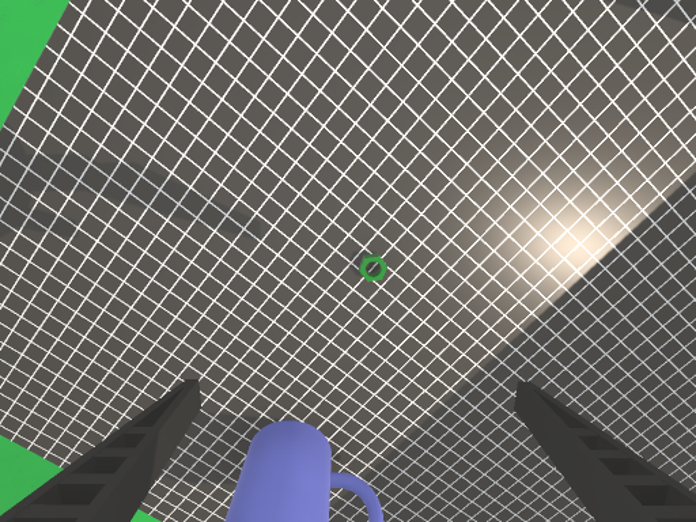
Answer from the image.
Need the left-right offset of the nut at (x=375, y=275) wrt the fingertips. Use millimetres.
right by 16 millimetres
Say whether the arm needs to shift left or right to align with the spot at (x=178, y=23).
left
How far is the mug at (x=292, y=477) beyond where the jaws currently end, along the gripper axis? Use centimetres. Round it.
8 centimetres
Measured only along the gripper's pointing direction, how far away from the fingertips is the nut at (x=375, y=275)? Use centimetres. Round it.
12 centimetres
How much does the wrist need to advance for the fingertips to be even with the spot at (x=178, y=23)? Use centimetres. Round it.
11 centimetres
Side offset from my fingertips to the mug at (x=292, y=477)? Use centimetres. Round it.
left by 4 centimetres
